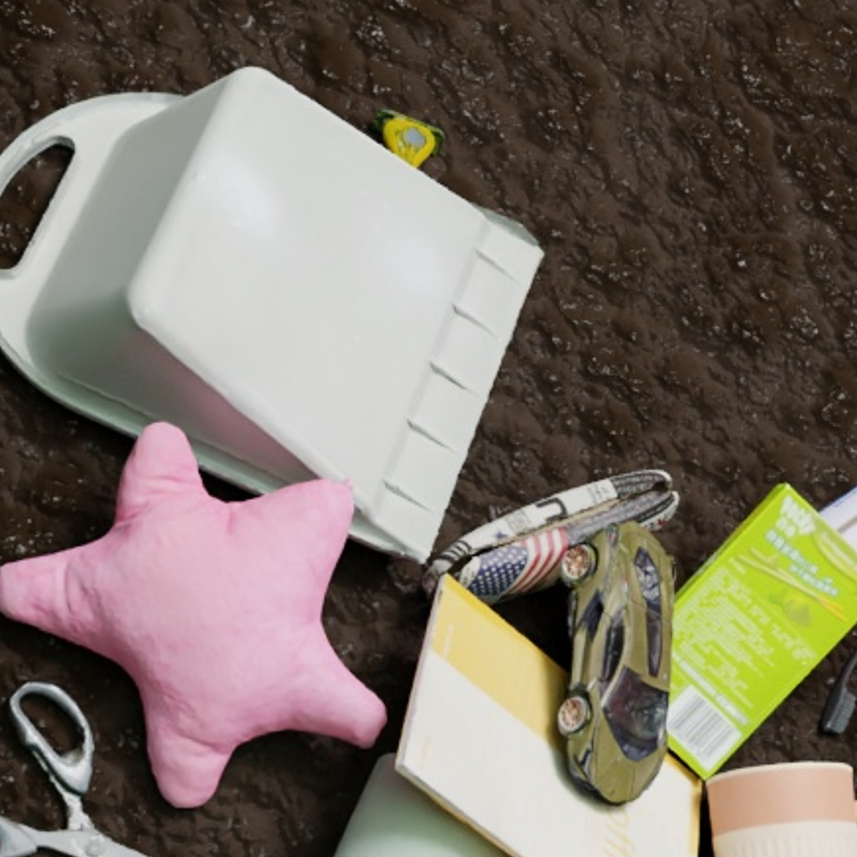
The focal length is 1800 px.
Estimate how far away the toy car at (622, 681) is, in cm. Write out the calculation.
Edge pixels: (619, 524), (612, 805)
Actual span ≈ 15.2 cm
Span in pixels = √((619 − 612)² + (805 − 524)²) = 281 px
Distance = focal length × actual span ÷ span in pixels = 1800 × 15.2 ÷ 281 = 97.4 cm
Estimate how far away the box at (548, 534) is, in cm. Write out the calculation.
Edge pixels: (422, 588), (672, 484)
Actual span ≈ 15.3 cm
Span in pixels = √((672 − 422)² + (588 − 484)²) = 271 px
Distance = focal length × actual span ÷ span in pixels = 1800 × 15.3 ÷ 271 = 101.6 cm
